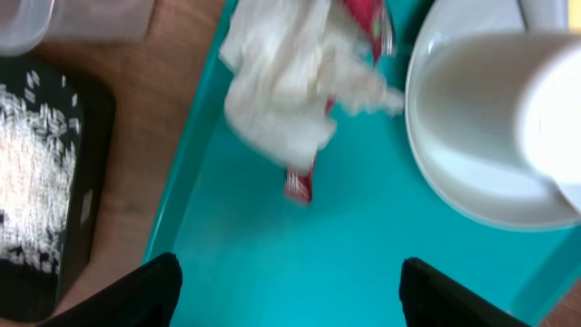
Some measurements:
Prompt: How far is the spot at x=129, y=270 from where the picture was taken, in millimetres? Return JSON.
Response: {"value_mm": 241}

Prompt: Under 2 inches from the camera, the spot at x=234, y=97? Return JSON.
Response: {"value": false}

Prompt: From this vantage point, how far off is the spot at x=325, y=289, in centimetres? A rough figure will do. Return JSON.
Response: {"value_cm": 24}

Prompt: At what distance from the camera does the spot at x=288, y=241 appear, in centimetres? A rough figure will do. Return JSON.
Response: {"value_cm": 23}

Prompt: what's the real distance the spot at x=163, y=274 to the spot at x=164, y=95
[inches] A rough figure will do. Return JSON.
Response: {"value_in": 6}

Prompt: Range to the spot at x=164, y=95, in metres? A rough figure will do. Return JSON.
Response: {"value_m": 0.20}

